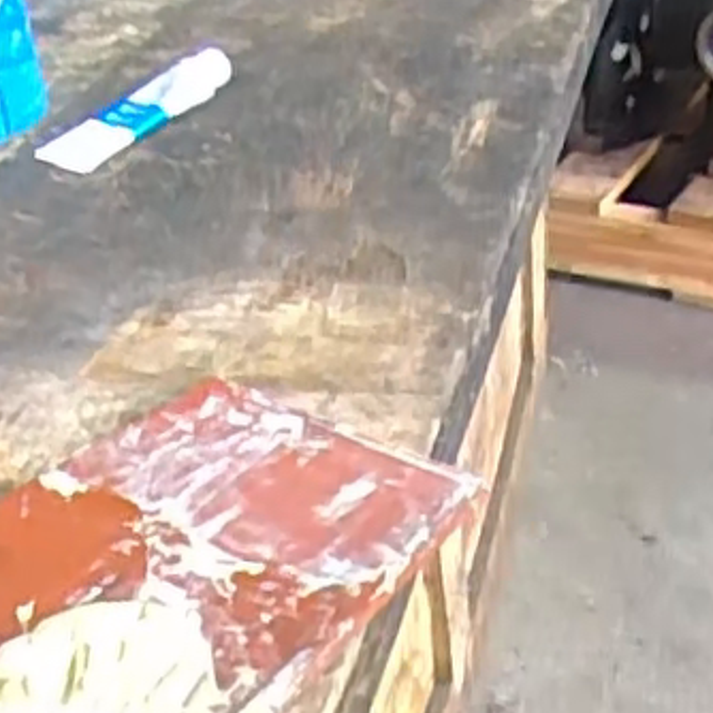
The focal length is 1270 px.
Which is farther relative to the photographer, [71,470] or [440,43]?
[440,43]

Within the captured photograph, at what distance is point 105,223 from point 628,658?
61.0 cm

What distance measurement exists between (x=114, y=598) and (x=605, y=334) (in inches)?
42.96

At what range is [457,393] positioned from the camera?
23.69 inches

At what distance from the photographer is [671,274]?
4.959 ft

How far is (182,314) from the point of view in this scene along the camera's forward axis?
2.191ft

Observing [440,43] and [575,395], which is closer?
[440,43]

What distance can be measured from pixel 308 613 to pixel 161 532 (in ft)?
0.261

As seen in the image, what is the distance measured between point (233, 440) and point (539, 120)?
1.241 ft

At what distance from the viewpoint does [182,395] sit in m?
0.601

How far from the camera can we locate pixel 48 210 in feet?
2.584

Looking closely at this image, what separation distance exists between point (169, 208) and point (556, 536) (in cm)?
60.3

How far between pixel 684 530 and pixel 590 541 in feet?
0.313

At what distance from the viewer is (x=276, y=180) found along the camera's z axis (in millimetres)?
794

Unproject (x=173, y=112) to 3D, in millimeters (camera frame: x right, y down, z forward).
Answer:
(-126, -169, 878)

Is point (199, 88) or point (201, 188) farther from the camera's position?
point (199, 88)

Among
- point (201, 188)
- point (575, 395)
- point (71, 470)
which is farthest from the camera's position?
point (575, 395)

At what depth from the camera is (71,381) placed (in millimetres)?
626

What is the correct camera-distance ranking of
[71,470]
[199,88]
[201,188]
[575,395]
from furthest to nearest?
[575,395] → [199,88] → [201,188] → [71,470]

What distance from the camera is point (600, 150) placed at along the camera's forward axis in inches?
64.52

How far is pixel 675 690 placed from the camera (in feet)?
3.500

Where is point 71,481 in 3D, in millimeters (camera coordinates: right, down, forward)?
(-122, 53, 543)

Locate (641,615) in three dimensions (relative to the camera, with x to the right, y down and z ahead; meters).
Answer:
(0.255, 0.232, 1.130)
